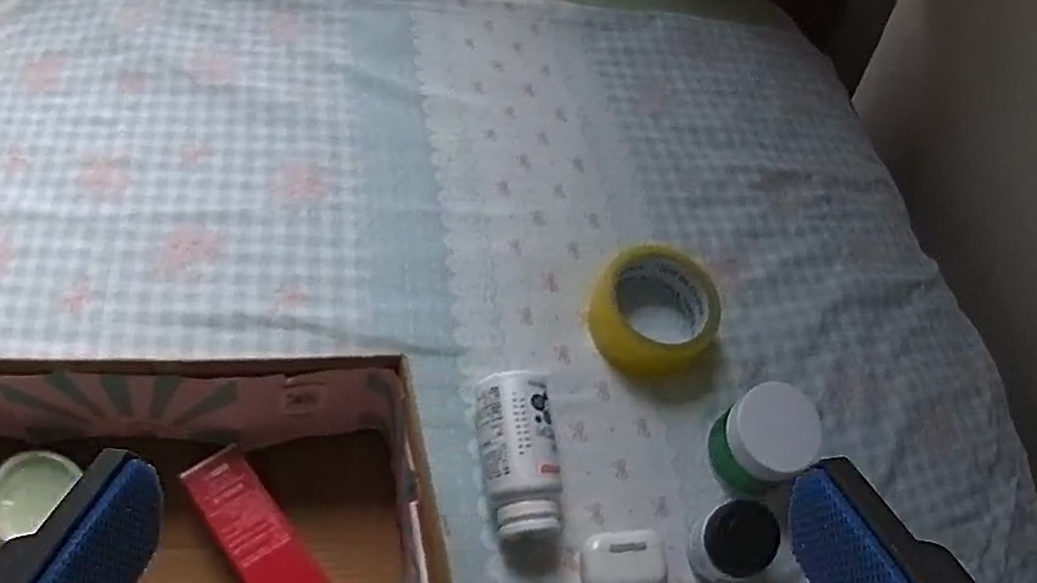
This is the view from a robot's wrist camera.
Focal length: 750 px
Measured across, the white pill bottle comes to 4.8 centimetres.
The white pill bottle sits 47.2 centimetres from the camera.
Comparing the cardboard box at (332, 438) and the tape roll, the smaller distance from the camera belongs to the cardboard box.
